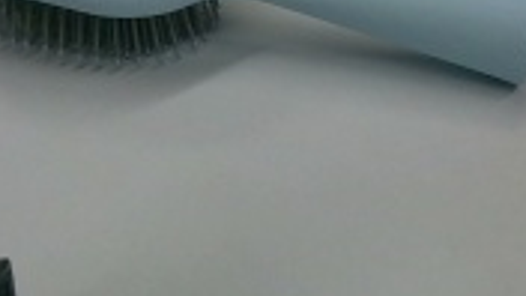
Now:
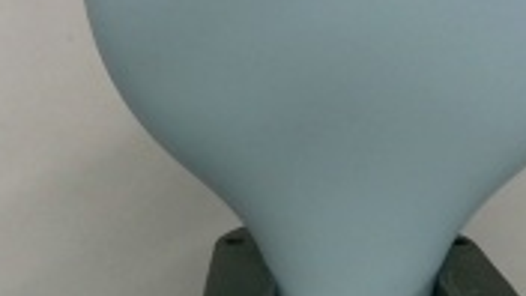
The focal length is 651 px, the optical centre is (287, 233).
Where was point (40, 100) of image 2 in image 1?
out of view
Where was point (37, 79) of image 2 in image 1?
out of view
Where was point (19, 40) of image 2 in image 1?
out of view
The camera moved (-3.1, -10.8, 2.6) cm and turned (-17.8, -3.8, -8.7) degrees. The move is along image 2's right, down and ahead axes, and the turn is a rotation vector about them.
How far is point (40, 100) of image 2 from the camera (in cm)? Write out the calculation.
In image 1: out of view, so can't triangulate
Depth ≈ 18.1 cm
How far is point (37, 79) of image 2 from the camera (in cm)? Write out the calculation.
In image 1: out of view, so can't triangulate
Depth ≈ 18.4 cm
